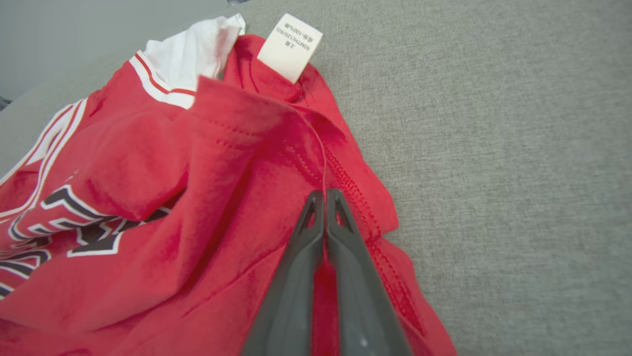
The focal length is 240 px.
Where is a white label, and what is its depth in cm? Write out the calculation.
Location: (291, 47)
Edge pixels: (275, 70), (304, 22)
Apparent size = √((304 − 275)² + (70 − 22)²) = 56 px
True size ≈ 3.2 cm
Depth = focal length × true size / apparent size = 240 × 3.2 / 56 = 13.7 cm
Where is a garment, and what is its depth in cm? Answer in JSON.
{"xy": [173, 173], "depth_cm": 12.6}
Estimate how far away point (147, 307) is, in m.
0.114
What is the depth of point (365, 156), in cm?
13.4
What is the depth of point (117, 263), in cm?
12.9
